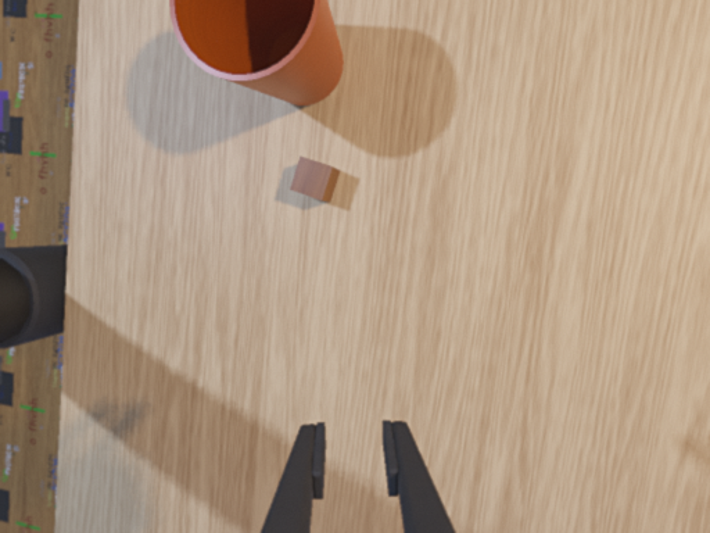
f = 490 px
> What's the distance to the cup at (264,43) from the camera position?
36.4 cm.
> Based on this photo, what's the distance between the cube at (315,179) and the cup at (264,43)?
11.1 cm.
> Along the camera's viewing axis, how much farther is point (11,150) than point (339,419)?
96.8 cm.
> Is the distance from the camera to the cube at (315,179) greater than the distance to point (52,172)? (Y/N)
N.
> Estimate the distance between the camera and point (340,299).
38.5 cm.
